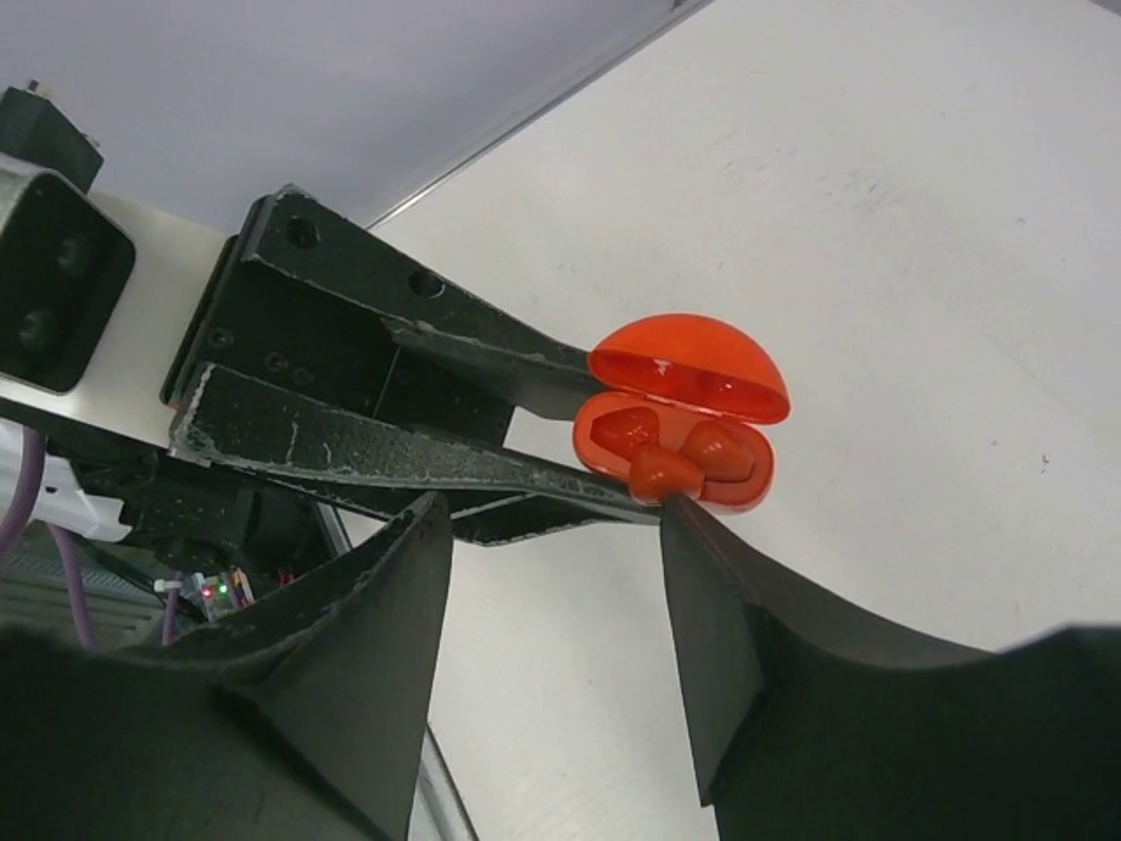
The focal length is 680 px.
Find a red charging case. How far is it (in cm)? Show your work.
Position in the image: (683, 372)
Endpoints: (669, 458), (706, 318)
Size in the image = √((706 - 669)² + (458 - 318)²) = 145 px
Actual size ≈ 3.3 cm
Distance = focal length · actual size / size in the image = 680 · 3.3 / 145 = 15.5 cm
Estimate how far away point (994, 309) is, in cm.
44.7
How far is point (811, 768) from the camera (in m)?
0.063
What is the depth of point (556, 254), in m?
0.562
